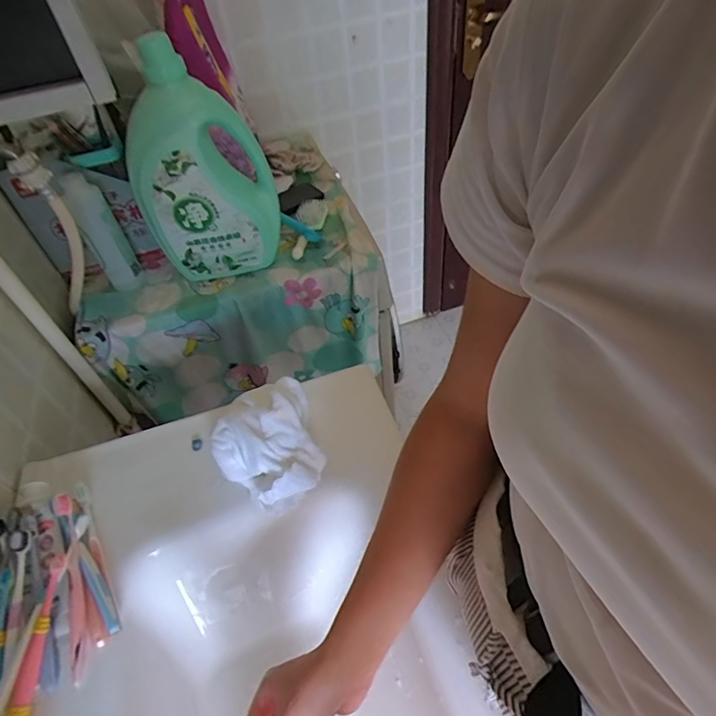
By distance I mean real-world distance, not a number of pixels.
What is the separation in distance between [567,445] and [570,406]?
16mm

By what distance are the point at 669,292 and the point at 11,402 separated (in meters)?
0.741

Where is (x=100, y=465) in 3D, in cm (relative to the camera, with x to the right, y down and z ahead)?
(-32.7, 13.6, 58.9)

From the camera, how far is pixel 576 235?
0.591 ft

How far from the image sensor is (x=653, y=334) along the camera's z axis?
158mm

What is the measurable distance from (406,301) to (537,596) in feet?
5.184

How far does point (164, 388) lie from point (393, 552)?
682 mm

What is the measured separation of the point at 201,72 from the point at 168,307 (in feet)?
1.246

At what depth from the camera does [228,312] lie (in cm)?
82.9

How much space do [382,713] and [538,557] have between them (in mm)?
348

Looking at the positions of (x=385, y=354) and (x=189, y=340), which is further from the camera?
(x=385, y=354)

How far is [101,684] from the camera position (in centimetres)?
44.8

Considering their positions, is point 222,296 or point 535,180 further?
point 222,296

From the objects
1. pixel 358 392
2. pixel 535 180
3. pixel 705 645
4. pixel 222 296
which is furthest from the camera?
pixel 222 296

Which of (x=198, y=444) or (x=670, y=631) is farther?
(x=198, y=444)

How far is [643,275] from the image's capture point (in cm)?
15.6

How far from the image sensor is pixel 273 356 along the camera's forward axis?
939 mm

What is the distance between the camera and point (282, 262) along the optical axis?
2.864 feet

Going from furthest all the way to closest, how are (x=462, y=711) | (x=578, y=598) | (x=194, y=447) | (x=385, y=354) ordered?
(x=385, y=354)
(x=194, y=447)
(x=462, y=711)
(x=578, y=598)

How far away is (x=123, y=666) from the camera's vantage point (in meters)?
0.467

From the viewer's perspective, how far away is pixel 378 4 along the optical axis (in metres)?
1.074

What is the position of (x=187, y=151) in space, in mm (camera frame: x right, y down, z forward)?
(-252, -306, 688)

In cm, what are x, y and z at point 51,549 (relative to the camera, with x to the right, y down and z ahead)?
(-34.3, 21.4, 52.1)
